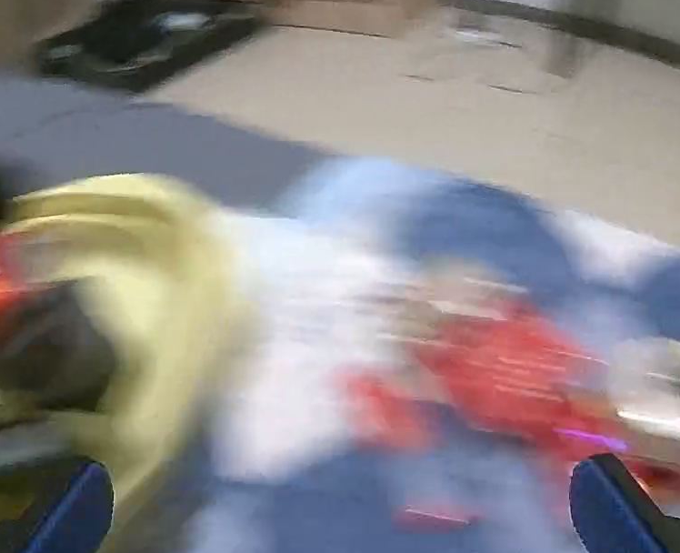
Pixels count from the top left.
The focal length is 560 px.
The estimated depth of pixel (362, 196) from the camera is 37 centimetres.
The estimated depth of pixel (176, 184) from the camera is 44 centimetres.
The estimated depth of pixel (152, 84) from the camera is 174 centimetres.
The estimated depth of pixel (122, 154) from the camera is 51 centimetres.
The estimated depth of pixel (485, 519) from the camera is 19 centimetres.
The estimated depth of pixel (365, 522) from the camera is 20 centimetres.
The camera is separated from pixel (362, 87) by 163 centimetres.
